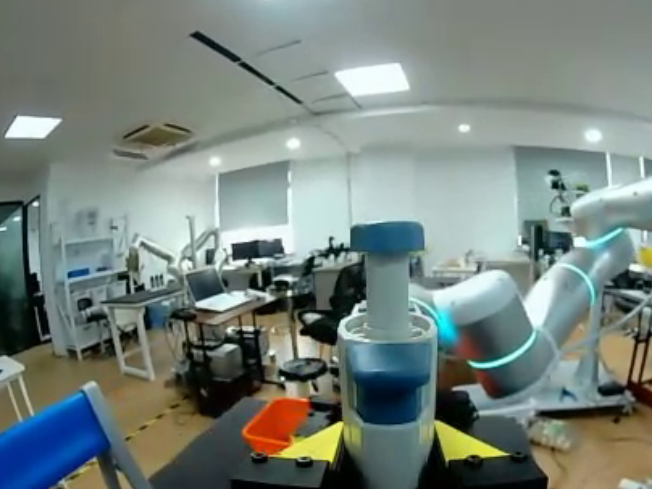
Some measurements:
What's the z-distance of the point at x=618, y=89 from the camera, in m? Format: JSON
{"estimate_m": 2.141}
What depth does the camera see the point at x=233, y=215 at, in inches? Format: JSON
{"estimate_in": 253.0}
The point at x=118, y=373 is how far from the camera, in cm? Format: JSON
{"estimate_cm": 292.5}
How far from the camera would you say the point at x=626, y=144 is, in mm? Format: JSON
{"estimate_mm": 3398}
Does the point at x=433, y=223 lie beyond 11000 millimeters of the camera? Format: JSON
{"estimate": false}
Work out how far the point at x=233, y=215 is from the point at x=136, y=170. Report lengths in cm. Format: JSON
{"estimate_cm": 214.9}
